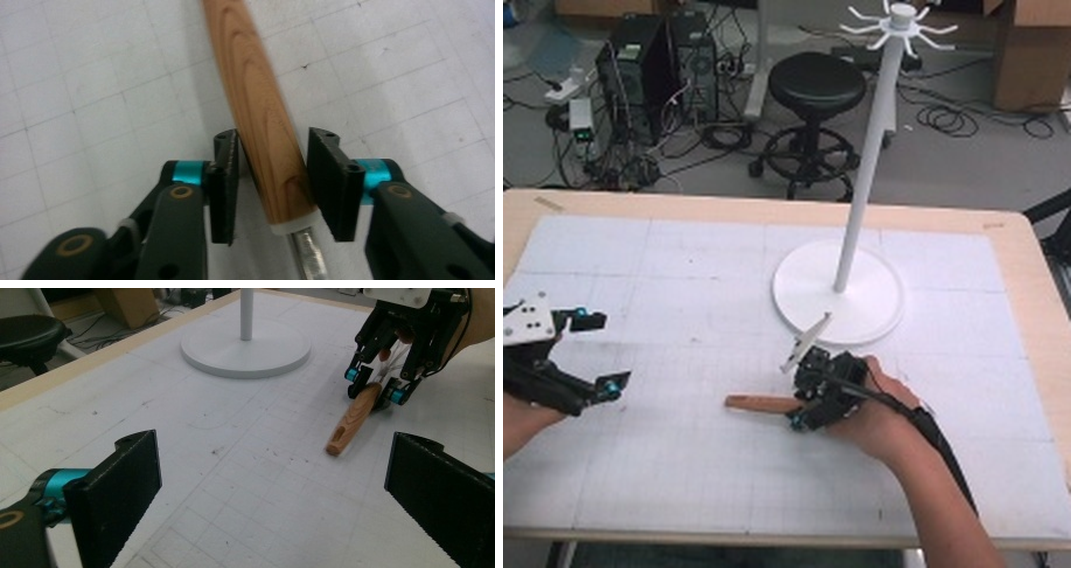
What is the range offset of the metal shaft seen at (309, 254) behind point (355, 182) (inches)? 1.2 in.
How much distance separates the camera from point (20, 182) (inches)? 4.4 in.
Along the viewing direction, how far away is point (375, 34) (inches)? 4.5 in.
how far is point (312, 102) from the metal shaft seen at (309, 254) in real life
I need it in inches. 2.5 in.
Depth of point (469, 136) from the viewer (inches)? 4.2 in.
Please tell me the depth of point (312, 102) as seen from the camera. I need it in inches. 4.4 in.
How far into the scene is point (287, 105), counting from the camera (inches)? 4.4 in.
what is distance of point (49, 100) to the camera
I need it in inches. 4.6 in.
